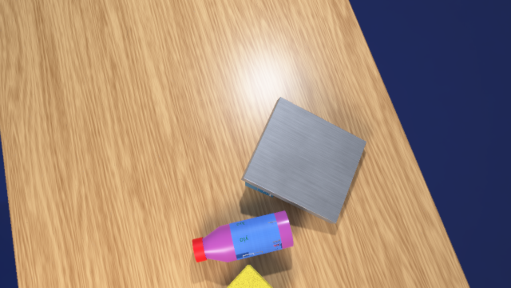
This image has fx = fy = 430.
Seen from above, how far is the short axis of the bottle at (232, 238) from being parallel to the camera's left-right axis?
76 degrees
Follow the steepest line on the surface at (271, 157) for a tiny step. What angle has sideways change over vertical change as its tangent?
76 degrees
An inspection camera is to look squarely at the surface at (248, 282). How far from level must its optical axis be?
90 degrees
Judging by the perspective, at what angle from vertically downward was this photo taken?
18 degrees
